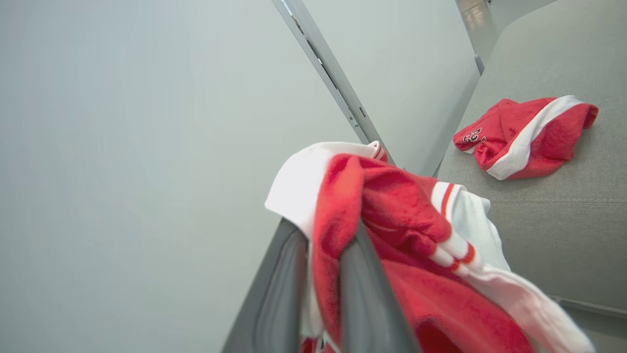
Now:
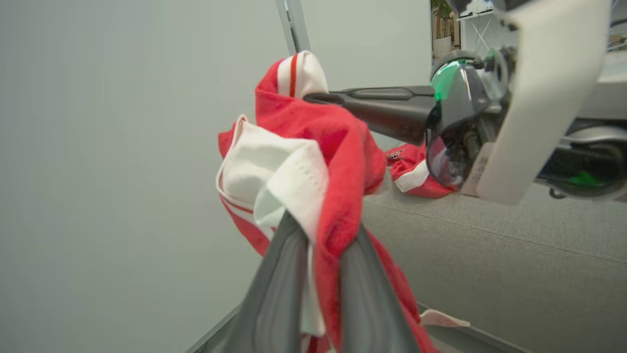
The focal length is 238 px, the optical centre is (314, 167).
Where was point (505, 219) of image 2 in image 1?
out of view
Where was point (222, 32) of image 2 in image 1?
[245, 75]
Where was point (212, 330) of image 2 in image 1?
out of view
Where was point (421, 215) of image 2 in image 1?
[534, 201]
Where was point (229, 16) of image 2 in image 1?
[246, 56]
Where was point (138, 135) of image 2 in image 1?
[204, 205]
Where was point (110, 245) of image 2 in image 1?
[213, 316]
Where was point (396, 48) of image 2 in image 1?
[417, 13]
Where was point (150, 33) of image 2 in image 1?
[182, 105]
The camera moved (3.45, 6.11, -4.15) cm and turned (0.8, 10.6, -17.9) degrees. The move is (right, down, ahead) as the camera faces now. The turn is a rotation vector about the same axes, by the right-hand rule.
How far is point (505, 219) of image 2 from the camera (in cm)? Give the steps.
Same point in image 1: out of view, so can't triangulate
Depth by eye: about 38.9 cm
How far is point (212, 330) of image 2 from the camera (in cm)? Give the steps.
Same point in image 1: out of view, so can't triangulate
Depth by eye: about 63.8 cm
